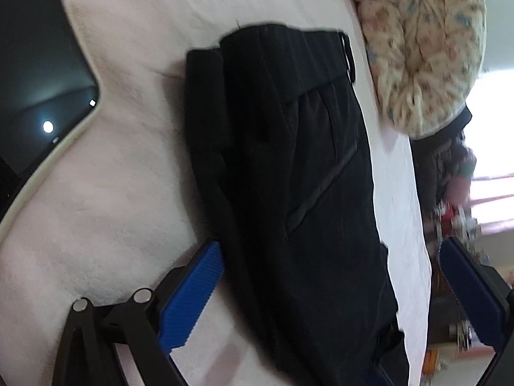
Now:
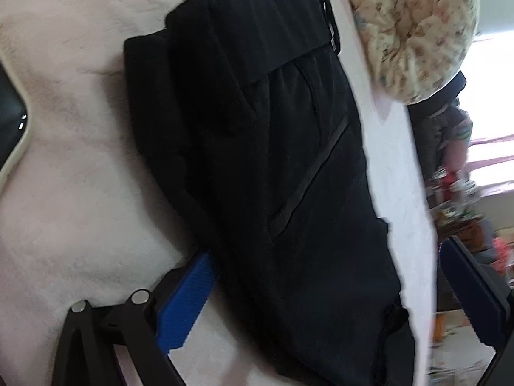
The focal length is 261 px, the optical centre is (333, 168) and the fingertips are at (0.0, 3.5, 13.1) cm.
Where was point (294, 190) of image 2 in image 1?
[310, 195]
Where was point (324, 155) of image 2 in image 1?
[337, 170]
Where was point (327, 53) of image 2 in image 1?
[344, 83]
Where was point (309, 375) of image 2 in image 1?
[309, 378]
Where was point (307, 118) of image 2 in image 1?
[325, 136]
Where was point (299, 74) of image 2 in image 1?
[321, 99]
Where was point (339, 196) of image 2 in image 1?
[346, 213]
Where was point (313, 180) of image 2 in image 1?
[326, 190]
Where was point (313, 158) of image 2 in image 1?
[327, 171]
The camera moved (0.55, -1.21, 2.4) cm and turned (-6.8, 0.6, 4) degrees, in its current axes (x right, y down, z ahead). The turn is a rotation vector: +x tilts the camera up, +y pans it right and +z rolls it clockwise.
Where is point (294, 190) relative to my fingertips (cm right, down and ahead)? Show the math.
Same point in image 1: (310, 195)
Lens distortion: small
Without the rotation = (310, 195) rotated by (6.8, -0.6, -4) degrees = (308, 166)
Disparity in y = 166 - 190 = -24 px
Pixels from centre = 166 - 168 = -2 px
Depth = (focal length · move down - pixels from centre · move ahead) / disparity = (261 · (-1.21) - (-2) · 2.4) / (-24) = (-315.81 - (-4.8)) / (-24) = -311.01 / (-24) = 13.0 cm
Right of the camera = (x - centre x) · depth / focal length = (294 - 333) · 13.0 / 261 = -1.9 cm
Down from the camera = (y - centre y) · depth / focal length = (190 - 168) · 13.0 / 261 = 1.1 cm
From the fingertips = (right, down, depth) - fingertips = (-1.9, 1.1, 13.0) - (0.0, 3.5, 13.1) = (-1.9, -2.4, -0.1) cm
Between the fingers? no
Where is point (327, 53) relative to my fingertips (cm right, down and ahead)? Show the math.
Same point in image 1: (344, 83)
Lens distortion: small
Without the rotation = (344, 83) rotated by (6.8, -0.6, -4) degrees = (334, 47)
Disparity in x = 334 - 327 = 7 px, too small to triangulate
Depth ≈ 17.7 cm
Right of the camera ≈ -0.4 cm
Down from the camera ≈ -8.3 cm
From the fingertips = (right, down, depth) - fingertips = (-0.4, -8.3, 17.7) - (0.0, 3.5, 13.1) = (-0.4, -11.8, 4.6) cm
Between the fingers? no
